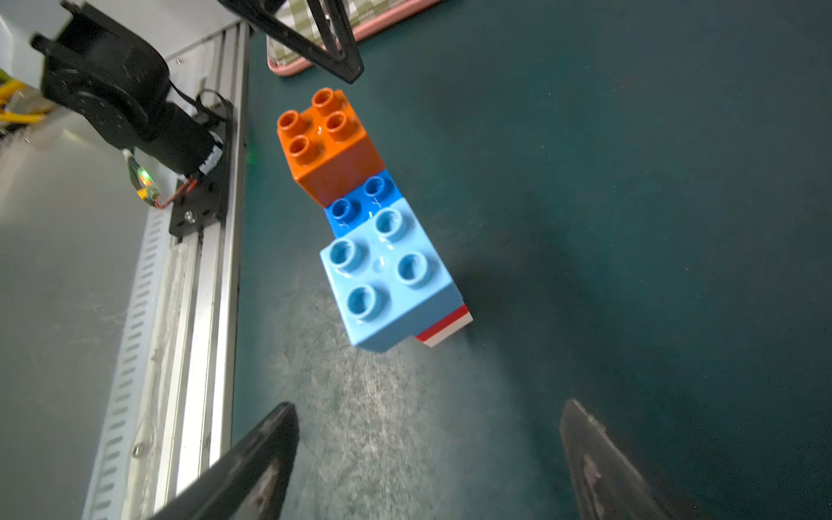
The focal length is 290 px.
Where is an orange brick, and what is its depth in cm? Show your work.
Position in the image: (330, 152)
Edges: (303, 111), (352, 190)
Span in the image = √((352 - 303)² + (190 - 111)²) = 93 px
Physical span ≈ 3.8 cm
Depth = focal length · physical span / span in the image = 290 · 3.8 / 93 = 11.8 cm
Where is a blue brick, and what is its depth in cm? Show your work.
Position in the image: (394, 289)
Edges: (354, 229), (416, 334)
Span in the image = √((416 - 354)² + (334 - 229)²) = 122 px
Physical span ≈ 4.0 cm
Depth = focal length · physical span / span in the image = 290 · 4.0 / 122 = 9.5 cm
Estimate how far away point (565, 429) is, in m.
0.088
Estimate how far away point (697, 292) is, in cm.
20.3
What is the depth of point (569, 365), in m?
0.204
